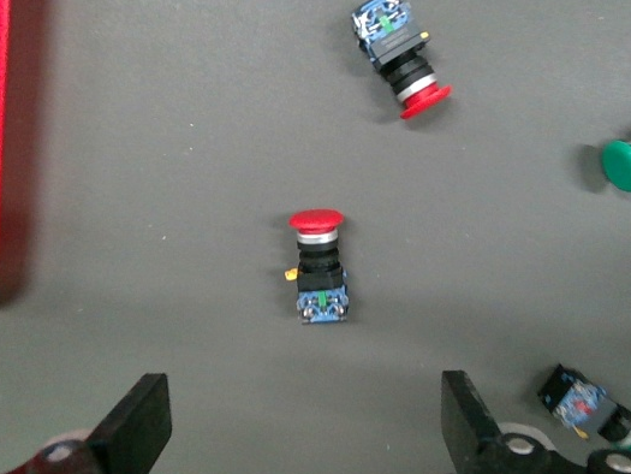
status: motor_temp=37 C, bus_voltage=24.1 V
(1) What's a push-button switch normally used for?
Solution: Starting or stopping machinery by hand
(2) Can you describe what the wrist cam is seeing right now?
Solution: The camera is looking at a plain grey surface with several push-button switches scattered on it, some only partly in view. Dark gripper fingers show at the bottom corners, and there's a strip of something red along the left edge.
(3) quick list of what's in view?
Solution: Push-button switches, gripper fingers, a red edge, grey surface
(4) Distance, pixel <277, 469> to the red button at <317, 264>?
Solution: 190 mm
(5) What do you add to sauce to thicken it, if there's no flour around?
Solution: A cornstarch slurry
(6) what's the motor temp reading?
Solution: 37 C
